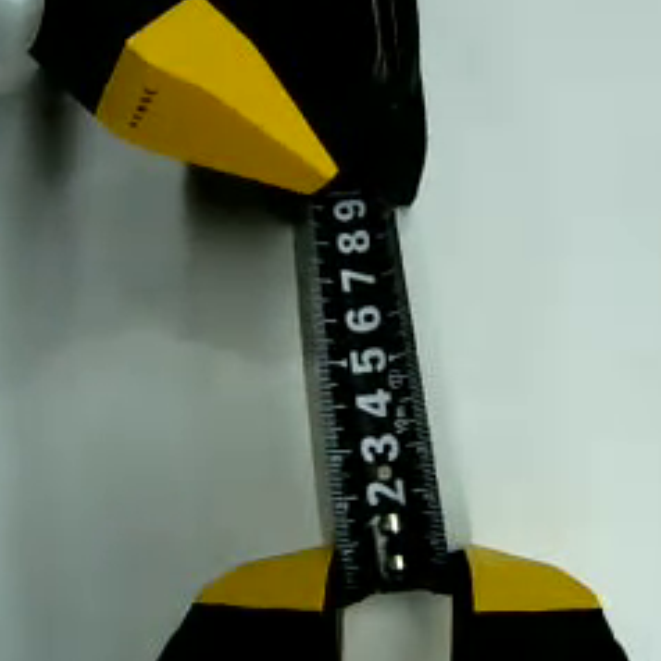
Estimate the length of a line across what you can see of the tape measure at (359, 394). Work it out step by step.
Physical span ≈ 2.2 cm
Edges: (314, 402), (421, 385)
Span in the image = sqrt((421 - 314)^2 + (402 - 385)^2) = 108 px
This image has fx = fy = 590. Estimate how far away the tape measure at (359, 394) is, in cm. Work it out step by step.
Depth = focal length * physical span / span in the image = 590 * 2.2 / 108 = 12.0 cm
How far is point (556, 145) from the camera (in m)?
0.164
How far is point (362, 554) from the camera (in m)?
0.106
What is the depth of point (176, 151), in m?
0.110
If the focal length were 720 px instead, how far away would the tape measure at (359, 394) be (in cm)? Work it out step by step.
Depth = focal length * physical span / span in the image = 720 * 2.2 / 108 = 14.7 cm
